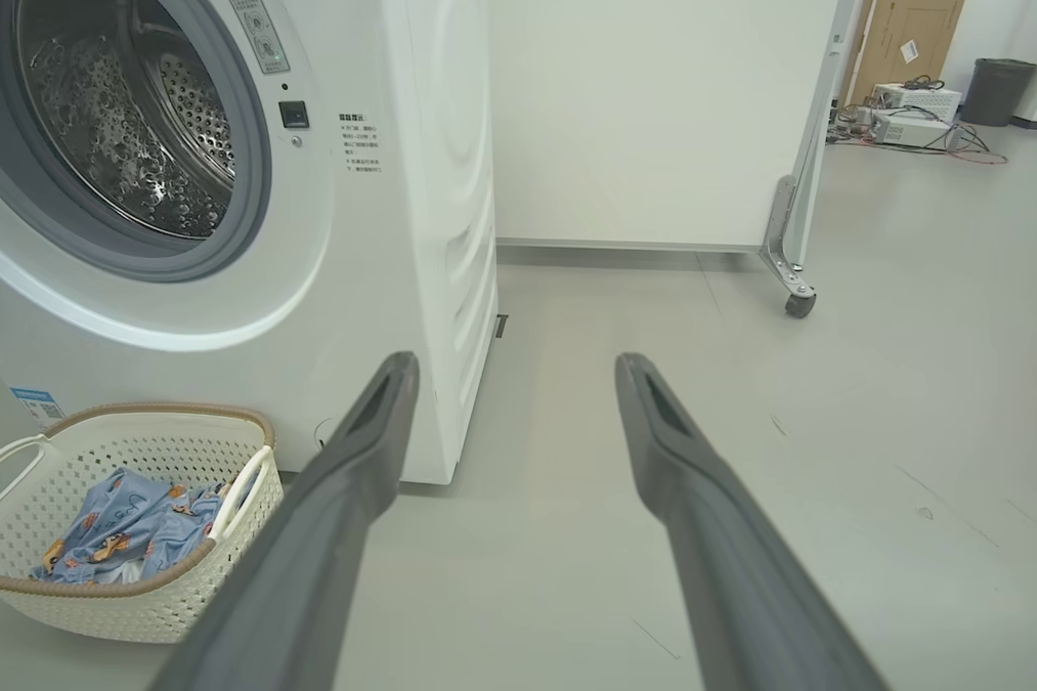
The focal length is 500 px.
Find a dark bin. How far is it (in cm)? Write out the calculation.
Pixel: (1004, 75)
Edge pixels: (970, 84), (1020, 99)
Span in the image = sqrt((1020 - 970)^2 + (99 - 84)^2) = 52 px
Real span: about 22.2 cm
Depth = focal length * real span / span in the image = 500 * 22.2 / 52 = 213.5 cm
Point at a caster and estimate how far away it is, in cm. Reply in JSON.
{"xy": [800, 305], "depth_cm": 95.4}
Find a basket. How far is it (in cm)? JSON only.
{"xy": [190, 443], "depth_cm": 60.4}
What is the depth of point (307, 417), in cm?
58.0
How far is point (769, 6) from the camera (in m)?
0.837
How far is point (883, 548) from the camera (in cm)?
55.8
